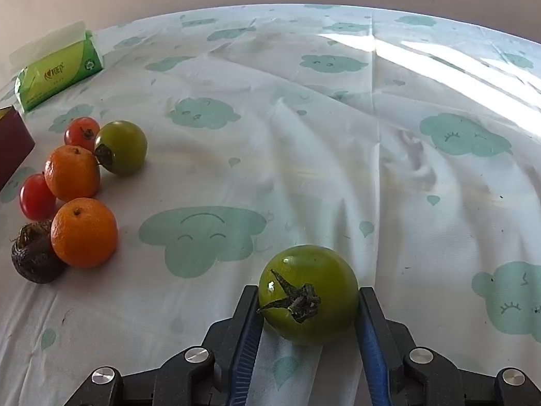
Query: The green tomato located at [307, 295] is how far from the green tissue pack located at [63, 57] (millimeters)? Answer in a sentence.
Result: I'd say 436mm.
Query: How wide is the green tomato located at [307, 295] where the fingers would close on it (millimeters)? Answer in a sentence.
Result: I'd put it at 35mm.
Query: Give me the depth of the green tomato located at [307, 295]. (in millimeters) Tell me briefly.
Result: 101mm from the camera.
